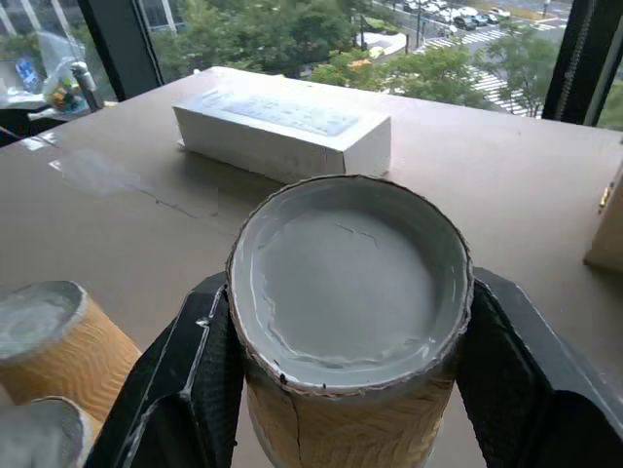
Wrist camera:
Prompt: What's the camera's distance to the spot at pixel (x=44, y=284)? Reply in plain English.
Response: It's 0.204 metres away.

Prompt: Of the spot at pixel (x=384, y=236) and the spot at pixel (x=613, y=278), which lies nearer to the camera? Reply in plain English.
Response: The spot at pixel (x=384, y=236) is closer to the camera.

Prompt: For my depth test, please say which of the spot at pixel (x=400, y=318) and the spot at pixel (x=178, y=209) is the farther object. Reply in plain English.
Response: That's the spot at pixel (x=178, y=209).

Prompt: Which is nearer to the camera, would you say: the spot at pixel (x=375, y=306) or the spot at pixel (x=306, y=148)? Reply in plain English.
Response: Closer: the spot at pixel (x=375, y=306)

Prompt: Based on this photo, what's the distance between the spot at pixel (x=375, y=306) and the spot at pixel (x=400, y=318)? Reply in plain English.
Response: Straight line: 0.005 metres.

